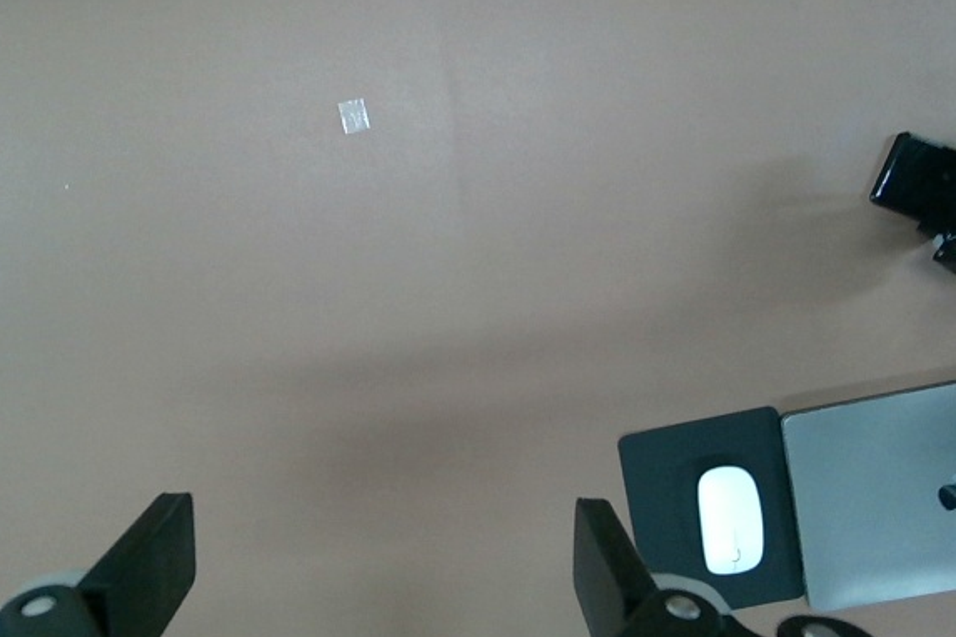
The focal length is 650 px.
If the grey laptop tows the white mouse behind it, which way is the pair heading in the image, left or right?
1) right
2) left
Answer:
1) right
Sweeping the gripper from the image's right edge toward its left edge, which object does it meet first, the grey laptop or the white mouse?
1) the white mouse
2) the grey laptop
Answer:
2) the grey laptop
